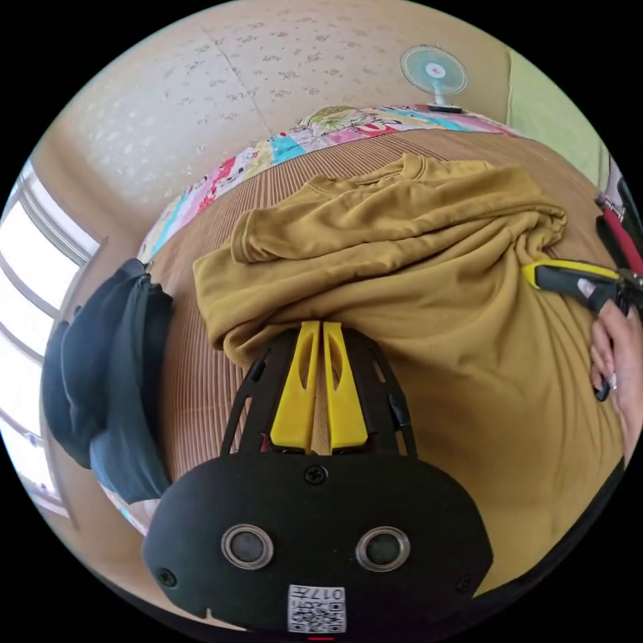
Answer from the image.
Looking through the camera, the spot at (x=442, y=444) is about 114 mm away.
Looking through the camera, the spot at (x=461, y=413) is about 118 mm away.
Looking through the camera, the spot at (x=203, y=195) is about 661 mm away.
